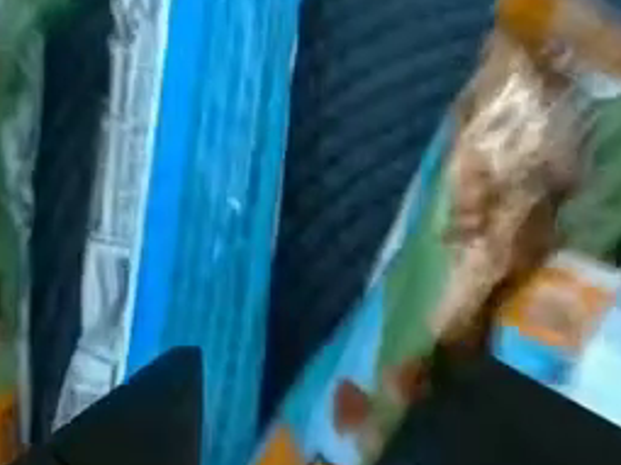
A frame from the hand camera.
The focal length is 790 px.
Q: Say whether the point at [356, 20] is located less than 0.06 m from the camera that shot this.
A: no
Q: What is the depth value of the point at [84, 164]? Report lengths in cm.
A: It's roughly 14.2 cm from the lens.
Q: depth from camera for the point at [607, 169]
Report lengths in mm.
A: It's 121 mm away.
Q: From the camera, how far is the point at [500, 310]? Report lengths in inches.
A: I'd say 4.4 in.
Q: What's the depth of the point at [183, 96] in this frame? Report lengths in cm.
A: Maybe 12.2 cm.
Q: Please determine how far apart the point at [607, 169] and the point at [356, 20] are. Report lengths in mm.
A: approx 47 mm
